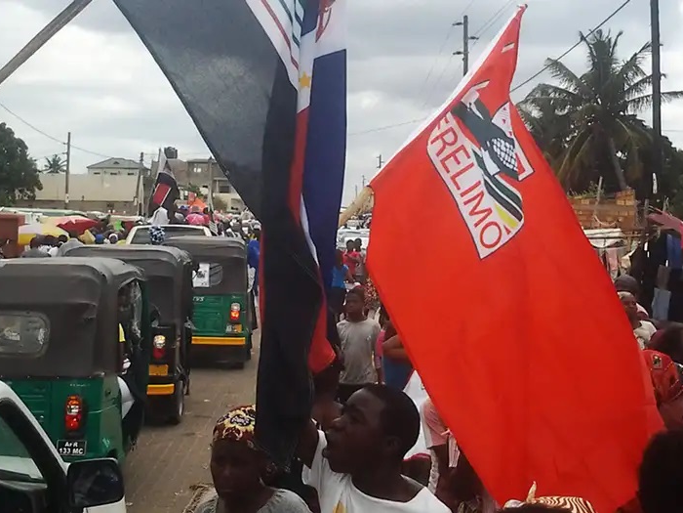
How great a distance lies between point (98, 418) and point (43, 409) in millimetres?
397

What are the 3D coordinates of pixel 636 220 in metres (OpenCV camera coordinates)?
(5.79, -0.71, 19.14)

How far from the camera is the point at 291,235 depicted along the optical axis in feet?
7.89

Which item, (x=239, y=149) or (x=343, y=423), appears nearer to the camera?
(x=239, y=149)

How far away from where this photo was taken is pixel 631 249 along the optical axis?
1753 cm

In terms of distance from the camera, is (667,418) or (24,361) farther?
(24,361)

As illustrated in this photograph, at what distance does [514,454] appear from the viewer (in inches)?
123

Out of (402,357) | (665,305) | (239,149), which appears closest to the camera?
(239,149)

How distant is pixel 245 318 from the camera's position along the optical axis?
13.6 m

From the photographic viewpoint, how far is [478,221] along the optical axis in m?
3.25

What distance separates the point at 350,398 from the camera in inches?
117

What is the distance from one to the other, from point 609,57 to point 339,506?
3430cm

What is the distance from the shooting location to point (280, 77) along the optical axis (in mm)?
2437

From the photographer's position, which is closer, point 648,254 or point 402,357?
point 402,357

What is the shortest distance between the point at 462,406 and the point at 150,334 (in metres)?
6.48

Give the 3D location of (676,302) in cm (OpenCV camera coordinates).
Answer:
(277, 38, 807)

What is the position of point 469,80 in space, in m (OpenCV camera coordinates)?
(0.46, -0.63, 3.46)

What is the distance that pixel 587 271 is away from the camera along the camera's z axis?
330 cm

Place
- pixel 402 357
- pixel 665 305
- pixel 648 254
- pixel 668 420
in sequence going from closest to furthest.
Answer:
pixel 668 420 → pixel 402 357 → pixel 665 305 → pixel 648 254

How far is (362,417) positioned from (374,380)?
4.74 meters

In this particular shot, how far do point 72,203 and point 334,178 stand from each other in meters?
79.0

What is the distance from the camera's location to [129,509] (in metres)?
7.29

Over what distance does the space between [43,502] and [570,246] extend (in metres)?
2.02
